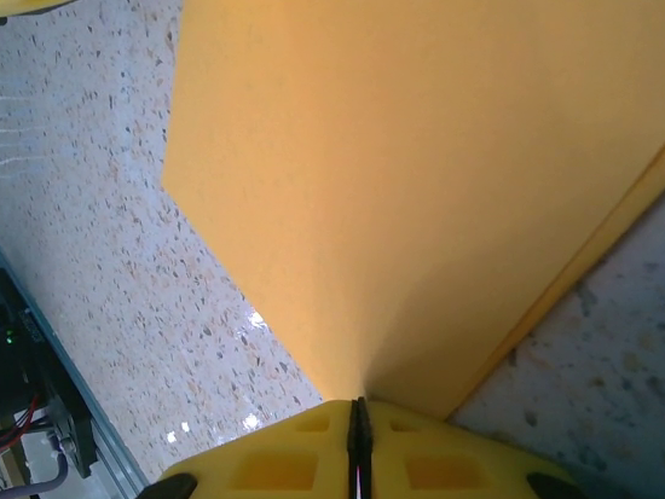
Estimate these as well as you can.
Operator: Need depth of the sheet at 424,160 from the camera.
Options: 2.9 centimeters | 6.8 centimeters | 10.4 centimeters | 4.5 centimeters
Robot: 6.8 centimeters
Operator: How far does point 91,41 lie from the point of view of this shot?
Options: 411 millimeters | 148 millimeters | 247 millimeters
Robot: 148 millimeters
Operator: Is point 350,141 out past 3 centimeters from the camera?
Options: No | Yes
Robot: Yes
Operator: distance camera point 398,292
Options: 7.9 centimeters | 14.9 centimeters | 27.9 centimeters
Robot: 7.9 centimeters
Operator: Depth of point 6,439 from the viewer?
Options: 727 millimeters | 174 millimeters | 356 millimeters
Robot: 356 millimeters
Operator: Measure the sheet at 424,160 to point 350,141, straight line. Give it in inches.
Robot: 0.6 inches
